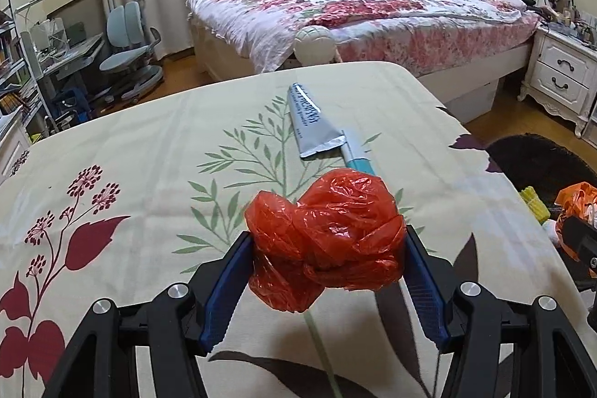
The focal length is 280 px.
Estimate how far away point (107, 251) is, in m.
0.18
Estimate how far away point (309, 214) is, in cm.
10.1
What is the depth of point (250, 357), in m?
0.13
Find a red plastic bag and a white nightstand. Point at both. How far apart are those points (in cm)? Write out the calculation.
Red plastic bag: at (343, 233), depth ~ 9.6 cm
White nightstand: at (553, 61), depth ~ 123.4 cm
Gap in the image plane ~ 156.4 cm
Depth gap = 123.4 - 9.6 = 113.8 cm
Distance = sqrt(gap in the image plane**2 + depth gap**2) = sqrt(156.4**2 + 113.8**2) = 193.4 cm
